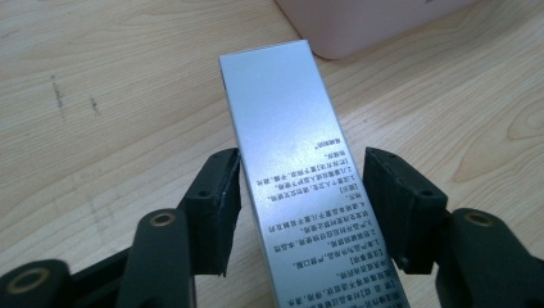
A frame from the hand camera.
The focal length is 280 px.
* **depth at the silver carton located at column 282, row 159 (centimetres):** 9
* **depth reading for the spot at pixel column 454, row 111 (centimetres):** 20
